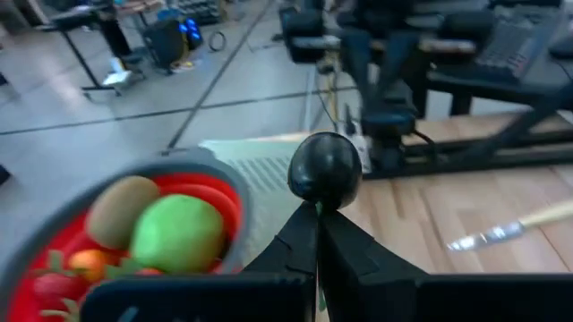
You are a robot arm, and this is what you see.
distance from the green fruit near x=177, y=234 to the small dark round fruit near x=324, y=170: 17.7cm
the small dark round fruit near x=324, y=170 real width: 2.6cm
